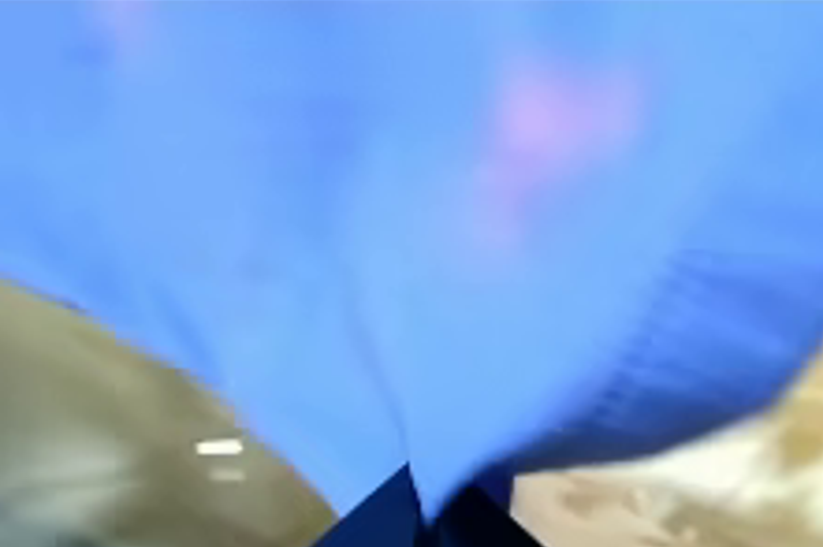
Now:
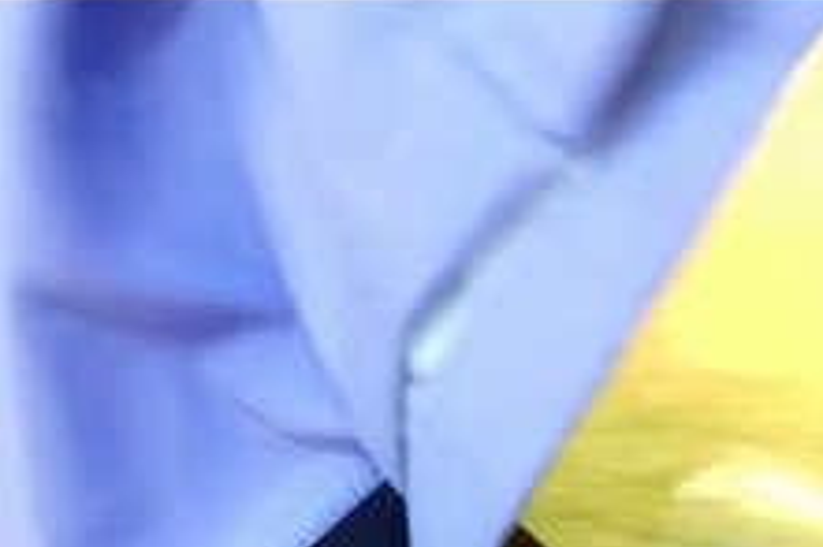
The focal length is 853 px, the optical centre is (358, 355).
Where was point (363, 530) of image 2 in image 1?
on the gripper
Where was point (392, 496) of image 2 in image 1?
on the gripper
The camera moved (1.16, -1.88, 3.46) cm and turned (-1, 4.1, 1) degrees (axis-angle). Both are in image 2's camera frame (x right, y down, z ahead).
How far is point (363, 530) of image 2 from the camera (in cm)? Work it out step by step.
Same point in image 1: it moves with the camera, so can't triangulate
Depth by eye ≈ 13.0 cm
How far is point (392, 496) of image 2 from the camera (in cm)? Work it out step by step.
Same point in image 1: it moves with the camera, so can't triangulate
Depth by eye ≈ 14.5 cm
